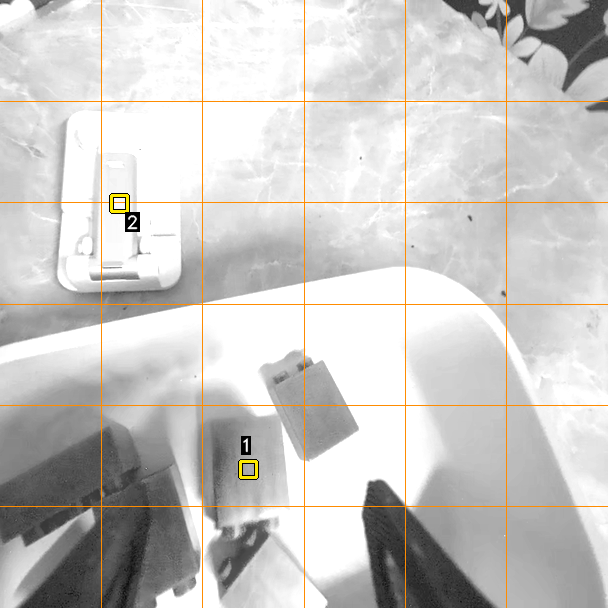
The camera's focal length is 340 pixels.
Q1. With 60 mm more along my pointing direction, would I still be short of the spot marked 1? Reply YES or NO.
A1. NO

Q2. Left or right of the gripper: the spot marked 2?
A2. left

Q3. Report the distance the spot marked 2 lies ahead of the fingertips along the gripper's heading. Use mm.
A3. roughly 128 mm

